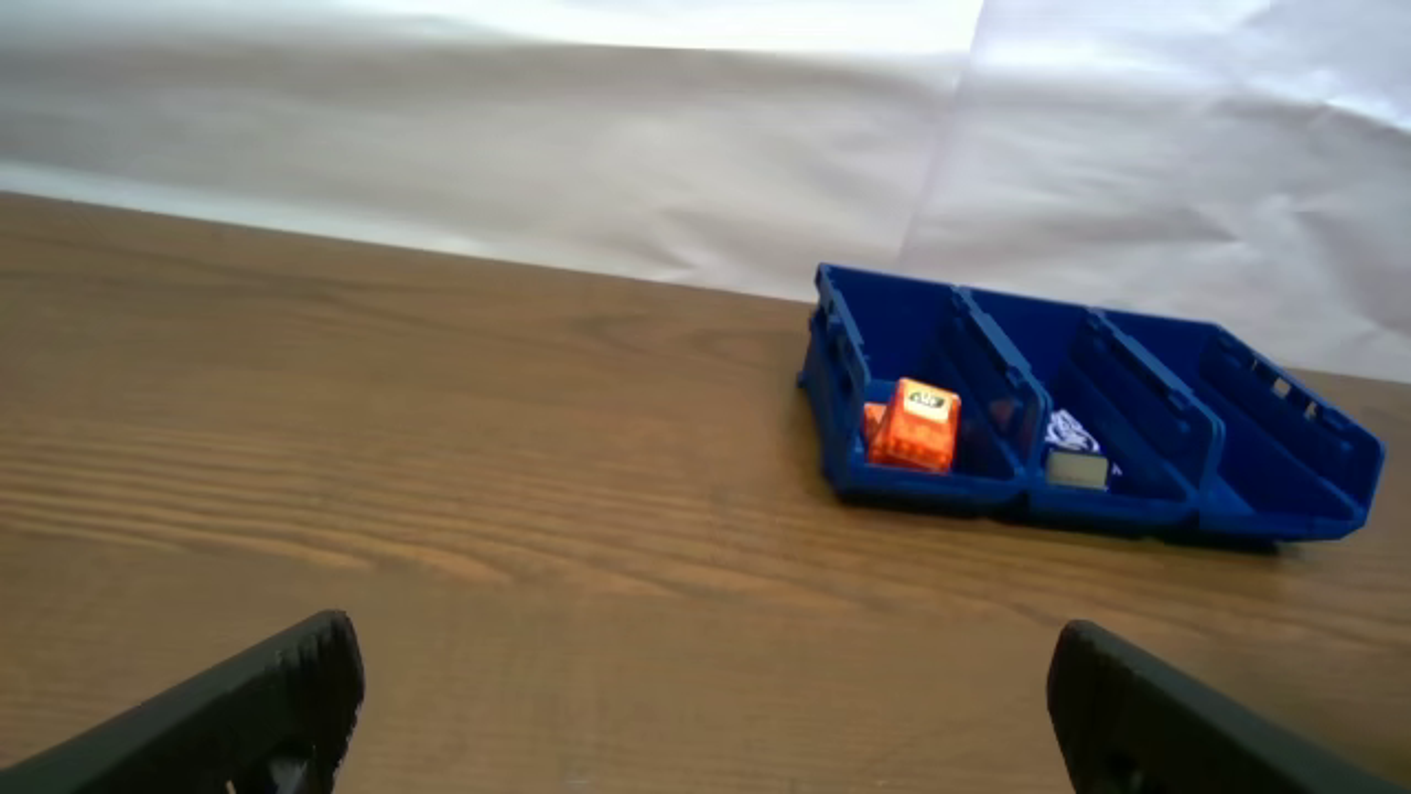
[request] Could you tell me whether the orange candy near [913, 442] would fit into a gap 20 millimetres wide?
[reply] no
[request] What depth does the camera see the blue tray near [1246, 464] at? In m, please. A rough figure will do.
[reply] 0.46 metres
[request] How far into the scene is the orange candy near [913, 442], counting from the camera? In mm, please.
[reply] 385 millimetres
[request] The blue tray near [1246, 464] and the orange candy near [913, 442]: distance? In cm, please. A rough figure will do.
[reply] 25 centimetres
